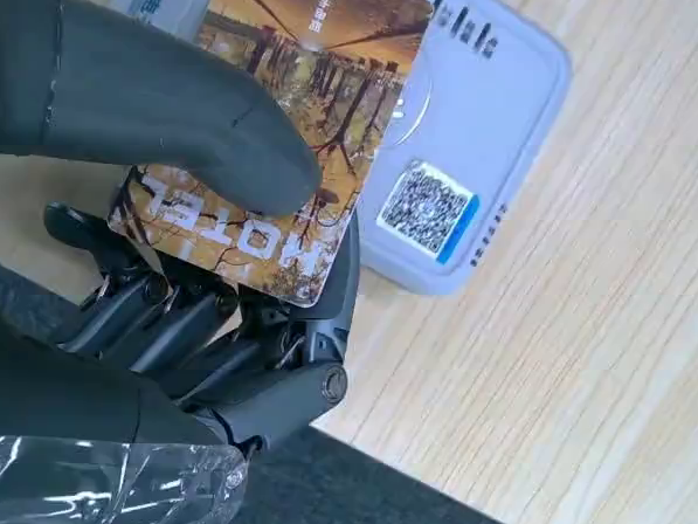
Q: What's the z-distance of point (402, 421) from the camera (centimetres)?
A: It's about 18.8 centimeters away.
Q: What is the depth value of point (331, 77) (centimetres)?
A: It's 11.7 centimeters away.
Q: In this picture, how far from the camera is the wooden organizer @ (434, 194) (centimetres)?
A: I can't see the wooden organizer here.
Q: camera to the card @ (344, 108) longer than camera to point (616, 193)? Write 1 for yes and 0 for no.
A: 0
